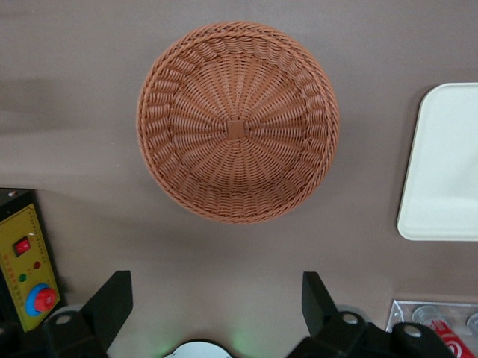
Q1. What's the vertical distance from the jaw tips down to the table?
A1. 33.7 cm

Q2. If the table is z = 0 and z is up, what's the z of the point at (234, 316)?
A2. 0.0 cm

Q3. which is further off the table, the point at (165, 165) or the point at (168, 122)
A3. the point at (165, 165)

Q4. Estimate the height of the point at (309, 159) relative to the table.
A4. 3.4 cm

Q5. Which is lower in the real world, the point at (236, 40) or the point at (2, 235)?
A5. the point at (236, 40)

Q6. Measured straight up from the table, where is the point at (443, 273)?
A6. 0.0 cm

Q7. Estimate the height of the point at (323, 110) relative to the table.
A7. 5.4 cm

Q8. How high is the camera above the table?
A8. 46.8 cm

